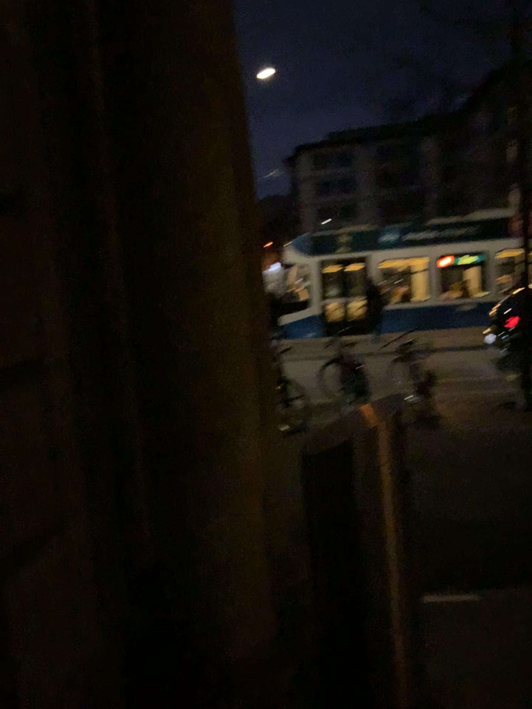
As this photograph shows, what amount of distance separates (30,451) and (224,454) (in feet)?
1.94

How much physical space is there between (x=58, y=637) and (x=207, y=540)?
1.82 feet

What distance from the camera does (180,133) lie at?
1807 mm

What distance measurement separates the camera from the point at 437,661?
7.26 ft

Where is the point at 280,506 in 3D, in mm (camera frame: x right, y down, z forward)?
(68, 723, 2672)

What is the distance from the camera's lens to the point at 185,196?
5.98ft

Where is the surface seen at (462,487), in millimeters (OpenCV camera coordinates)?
(1539, 1095, 4605)

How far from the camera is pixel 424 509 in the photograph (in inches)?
163

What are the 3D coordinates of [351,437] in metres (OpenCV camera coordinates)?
(0.28, 0.29, 1.92)

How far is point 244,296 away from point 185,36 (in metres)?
0.83

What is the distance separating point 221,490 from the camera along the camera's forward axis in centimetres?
192

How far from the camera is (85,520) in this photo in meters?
2.11

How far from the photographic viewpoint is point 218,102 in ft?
6.22

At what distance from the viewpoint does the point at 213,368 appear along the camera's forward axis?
6.17 feet

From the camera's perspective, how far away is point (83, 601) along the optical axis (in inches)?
80.4
